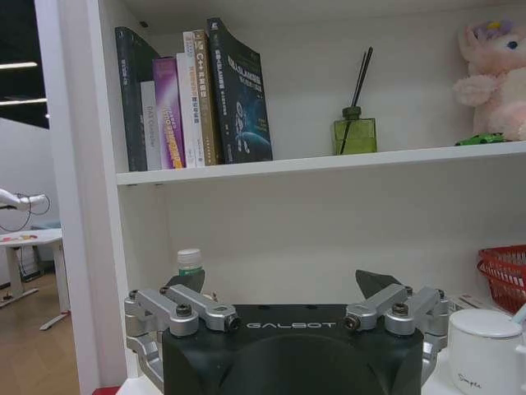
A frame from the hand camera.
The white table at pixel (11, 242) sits 279 centimeters from the camera.
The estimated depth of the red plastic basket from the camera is 64 centimeters.
